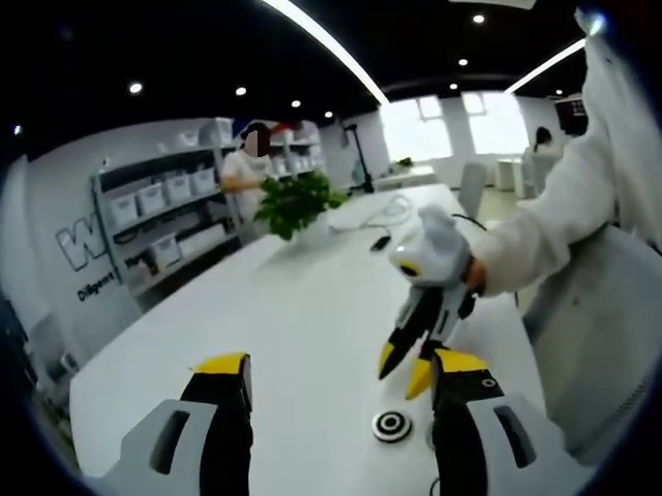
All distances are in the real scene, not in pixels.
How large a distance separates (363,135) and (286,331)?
5.390m

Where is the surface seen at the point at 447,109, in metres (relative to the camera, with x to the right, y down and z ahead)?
(2.555, -3.361, 3.811)

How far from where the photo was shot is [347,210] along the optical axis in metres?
1.415

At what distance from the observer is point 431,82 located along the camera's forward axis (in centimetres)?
311.0

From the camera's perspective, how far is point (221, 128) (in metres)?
2.155

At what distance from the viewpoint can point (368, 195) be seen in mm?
1829

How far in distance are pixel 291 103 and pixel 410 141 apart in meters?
2.792

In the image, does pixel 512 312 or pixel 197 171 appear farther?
pixel 197 171

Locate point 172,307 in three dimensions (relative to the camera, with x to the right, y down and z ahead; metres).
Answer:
(-0.627, 0.203, 0.650)

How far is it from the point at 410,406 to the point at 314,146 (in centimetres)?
484.1

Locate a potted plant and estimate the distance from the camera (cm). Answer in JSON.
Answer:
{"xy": [295, 202], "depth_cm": 74.9}

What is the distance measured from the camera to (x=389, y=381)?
0.813ft

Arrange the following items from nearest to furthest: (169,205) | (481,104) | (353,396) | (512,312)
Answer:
(353,396) → (512,312) → (169,205) → (481,104)

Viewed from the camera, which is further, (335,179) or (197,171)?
(335,179)

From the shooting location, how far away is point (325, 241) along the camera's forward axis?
882 mm

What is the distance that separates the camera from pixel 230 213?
110.13 inches

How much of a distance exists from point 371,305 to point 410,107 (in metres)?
5.364

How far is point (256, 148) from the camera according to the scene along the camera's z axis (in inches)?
54.98
